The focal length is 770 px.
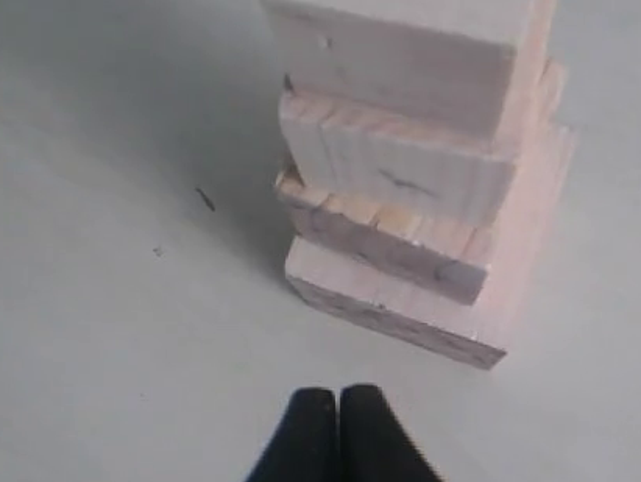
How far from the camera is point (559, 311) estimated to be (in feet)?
1.05

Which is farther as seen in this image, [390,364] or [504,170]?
[390,364]

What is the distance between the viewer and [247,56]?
0.37 metres

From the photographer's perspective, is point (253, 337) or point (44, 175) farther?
point (44, 175)

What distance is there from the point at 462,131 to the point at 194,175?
0.23 metres

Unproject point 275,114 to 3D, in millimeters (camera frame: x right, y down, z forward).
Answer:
(-21, -60, 362)

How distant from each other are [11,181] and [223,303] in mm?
123

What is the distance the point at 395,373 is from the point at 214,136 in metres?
0.14

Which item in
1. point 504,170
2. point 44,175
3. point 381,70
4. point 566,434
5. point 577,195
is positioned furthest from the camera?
point 44,175

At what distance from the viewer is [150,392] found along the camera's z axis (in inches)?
13.28

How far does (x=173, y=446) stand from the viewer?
0.33 metres

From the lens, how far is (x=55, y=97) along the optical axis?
0.38 m

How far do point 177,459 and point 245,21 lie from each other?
207 mm

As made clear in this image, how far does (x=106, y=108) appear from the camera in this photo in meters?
0.37

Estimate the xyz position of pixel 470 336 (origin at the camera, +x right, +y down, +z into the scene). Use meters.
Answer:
(0.048, 0.030, 0.246)

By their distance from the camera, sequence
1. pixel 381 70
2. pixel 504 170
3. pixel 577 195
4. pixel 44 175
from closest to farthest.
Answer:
pixel 381 70 < pixel 504 170 < pixel 577 195 < pixel 44 175

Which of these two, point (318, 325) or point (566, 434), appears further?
point (318, 325)

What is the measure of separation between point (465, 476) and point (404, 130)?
0.669ft

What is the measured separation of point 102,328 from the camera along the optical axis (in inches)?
13.68

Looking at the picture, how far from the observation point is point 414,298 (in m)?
0.25

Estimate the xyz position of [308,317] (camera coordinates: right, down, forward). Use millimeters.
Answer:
(-5, 33, 335)

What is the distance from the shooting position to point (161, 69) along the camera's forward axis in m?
0.38

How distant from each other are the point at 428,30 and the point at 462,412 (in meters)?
0.23
